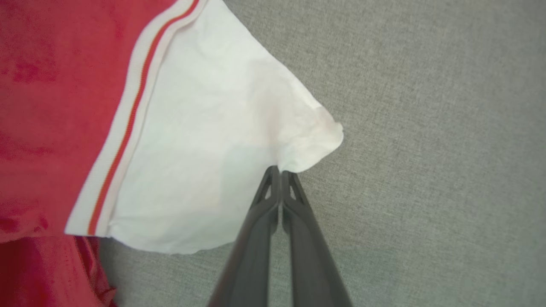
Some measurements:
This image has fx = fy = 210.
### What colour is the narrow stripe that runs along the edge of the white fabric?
The narrow stripe is red.

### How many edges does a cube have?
Twelve edges.

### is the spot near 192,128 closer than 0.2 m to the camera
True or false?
true

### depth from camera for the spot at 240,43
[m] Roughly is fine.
Its depth is about 0.13 m.

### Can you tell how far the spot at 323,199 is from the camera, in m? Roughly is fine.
0.13 m, roughly.

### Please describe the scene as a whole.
A white cloth with a striped border lies on a plain grey, textured surface, with red fabric along the left side of the view. Two dark gripper fingers extend from the bottom of the image and meet at the edge of the white cloth.

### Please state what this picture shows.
The picture shows a dark two-fingered gripper at a corner of a white cloth with a striped border, beside red fabric on a grey surface.

